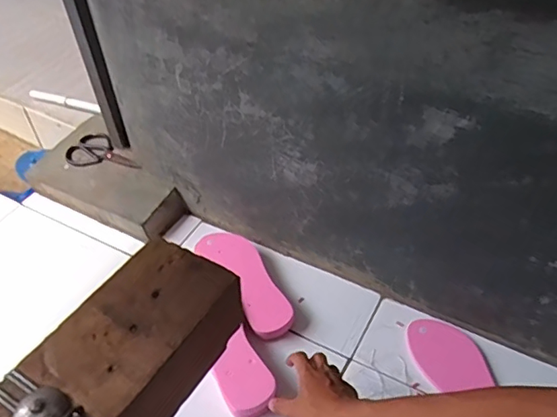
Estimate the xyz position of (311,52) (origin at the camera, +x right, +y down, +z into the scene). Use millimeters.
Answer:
(43, -202, 682)

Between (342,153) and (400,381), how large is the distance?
1.165 ft

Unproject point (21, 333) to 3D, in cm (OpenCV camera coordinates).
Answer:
(-46.7, 22.8, 95.5)

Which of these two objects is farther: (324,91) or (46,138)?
(46,138)

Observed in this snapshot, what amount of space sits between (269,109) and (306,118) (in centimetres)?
6.3

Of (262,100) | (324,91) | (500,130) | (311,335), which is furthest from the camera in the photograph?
(311,335)

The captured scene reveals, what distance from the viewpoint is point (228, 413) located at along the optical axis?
780 mm

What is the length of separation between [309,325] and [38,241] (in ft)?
1.92

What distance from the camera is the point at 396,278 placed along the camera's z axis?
866 mm

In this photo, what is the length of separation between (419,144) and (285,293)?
361 mm

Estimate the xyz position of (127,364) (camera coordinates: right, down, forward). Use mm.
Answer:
(-64, 66, 223)

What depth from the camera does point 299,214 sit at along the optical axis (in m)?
0.90

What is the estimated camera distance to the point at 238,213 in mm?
996

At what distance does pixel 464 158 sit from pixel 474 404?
0.32m

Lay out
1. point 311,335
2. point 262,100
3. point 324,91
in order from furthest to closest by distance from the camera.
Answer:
1. point 311,335
2. point 262,100
3. point 324,91

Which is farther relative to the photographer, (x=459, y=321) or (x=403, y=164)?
(x=459, y=321)

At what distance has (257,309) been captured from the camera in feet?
2.86

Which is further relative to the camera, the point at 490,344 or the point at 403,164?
the point at 490,344

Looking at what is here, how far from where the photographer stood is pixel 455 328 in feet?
2.77

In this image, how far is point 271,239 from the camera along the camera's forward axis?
0.99 m

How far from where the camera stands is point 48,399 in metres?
0.21

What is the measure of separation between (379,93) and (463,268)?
0.29m

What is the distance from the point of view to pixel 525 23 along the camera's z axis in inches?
20.13
